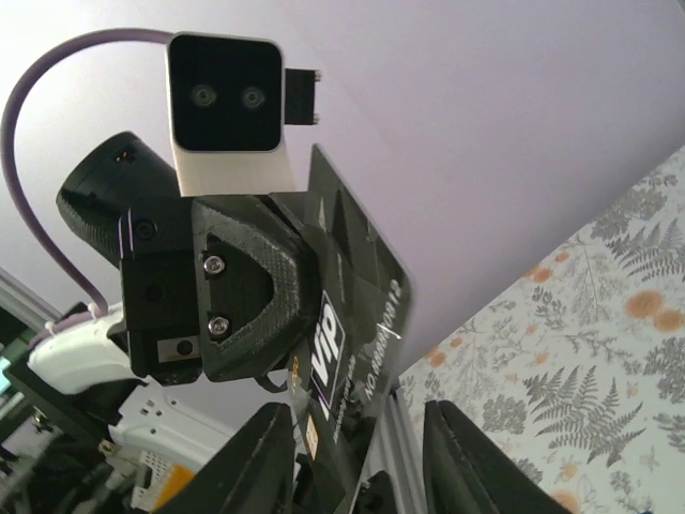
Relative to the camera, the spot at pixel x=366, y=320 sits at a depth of 8.1 centimeters.
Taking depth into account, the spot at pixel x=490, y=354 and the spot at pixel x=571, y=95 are 39.7 centimeters apart.
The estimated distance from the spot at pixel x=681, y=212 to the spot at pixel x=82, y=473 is 355.7 centimeters.
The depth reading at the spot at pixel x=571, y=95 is 66.5 centimeters.
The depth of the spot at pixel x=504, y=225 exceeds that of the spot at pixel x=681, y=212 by 15.9 centimeters.
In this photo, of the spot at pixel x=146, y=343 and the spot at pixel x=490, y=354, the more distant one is the spot at pixel x=490, y=354.
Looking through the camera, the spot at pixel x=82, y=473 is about 300.9 centimeters away.
